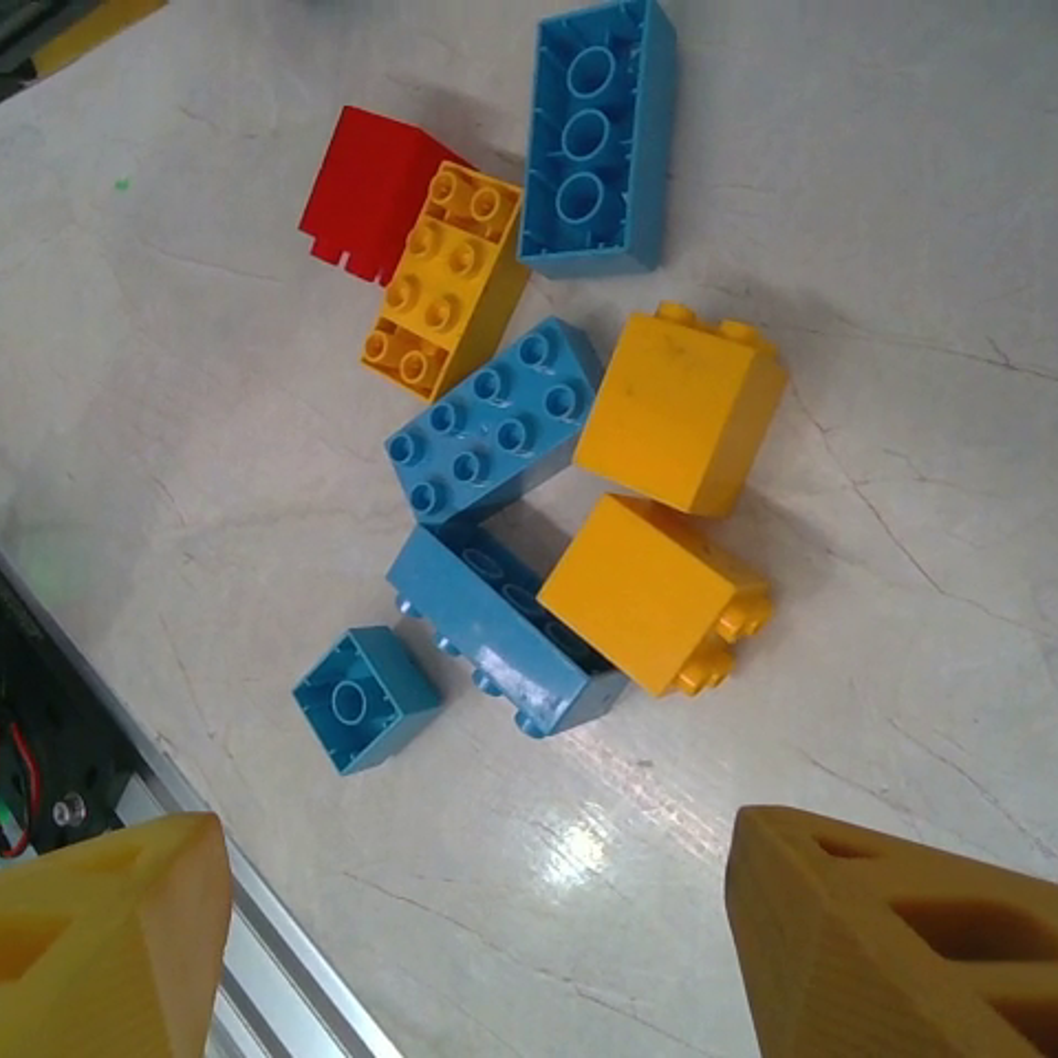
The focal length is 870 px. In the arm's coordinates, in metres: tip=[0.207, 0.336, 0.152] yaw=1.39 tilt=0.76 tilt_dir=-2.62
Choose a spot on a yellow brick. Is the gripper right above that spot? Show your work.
Yellow brick: pixel (688, 395)
Going straight down, the gripper lands at: (774, 716)
Gap right in the picture ≈ -0.007 m
Gap up in the picture ≈ 0.074 m
Picture right, in the arm's axes = (cos(yaw), sin(yaw)) = (cos(1.39), sin(1.39)) = (0.180, 0.984)
Picture up, in the arm's axes = (-sin(yaw), cos(yaw)) = (-0.984, 0.180)
Move = gap right · picture right + gap up · picture up = -0.007 · (0.180, 0.984) + 0.074 · (-0.984, 0.180) = (-0.074, 0.006) m
New position = tip + move = (0.207, 0.336) + (-0.074, 0.006) = (0.133, 0.342) m
Distance to move = √((-0.074)² + 0.006²) = 0.074 m
Lined up (within 0.02 m)? 0.074 ≥ 0.02, so no
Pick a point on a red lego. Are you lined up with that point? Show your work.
Red lego: pixel (380, 164)
Going straight down, the gripper lands at: (774, 716)
Gap right in the picture ≈ -0.092 m
Gap up in the picture ≈ 0.152 m
Picture right, in the arm's axes = (cos(yaw), sin(yaw)) = (cos(1.39), sin(1.39)) = (0.180, 0.984)
Picture up, in the arm's axes = (-sin(yaw), cos(yaw)) = (-0.984, 0.180)
Move = gap right · picture right + gap up · picture up = -0.092 · (0.180, 0.984) + 0.152 · (-0.984, 0.180) = (-0.166, -0.063) m
New position = tip + move = (0.207, 0.336) + (-0.166, -0.063) = (0.041, 0.273) m
Distance to move = √((-0.166)² + (-0.063)²) = 0.178 m
Lined up (within 0.02 m)? 0.178 ≥ 0.02, so no
